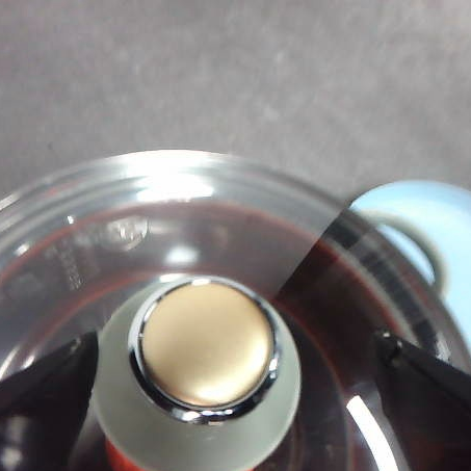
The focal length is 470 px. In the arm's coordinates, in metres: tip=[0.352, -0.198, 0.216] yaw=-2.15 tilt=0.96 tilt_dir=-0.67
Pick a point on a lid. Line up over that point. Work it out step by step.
Lid: pixel (36, 275)
Where the gripper would land: (230, 360)
Gap right in the picture ≈ -0.089 m
Gap up in the picture ≈ 0.070 m
Picture right, in the arm's axes = (cos(yaw), sin(yaw)) = (cos(-2.15), sin(-2.15)) = (-0.547, -0.837)
Picture up, in the arm's axes = (-sin(yaw), cos(yaw)) = (0.837, -0.547)
Move = gap right × picture right + gap up × picture up = -0.089 × (-0.547, -0.837) + 0.070 × (0.837, -0.547) = (0.107, 0.036) m
New position = tip + move = (0.352, -0.198) + (0.107, 0.036) = (0.459, -0.162) m
Length of the move = √(0.107² + 0.036²) = 0.113 m
Lined up already (within 0.02 m)? 0.113 ≥ 0.02, so no
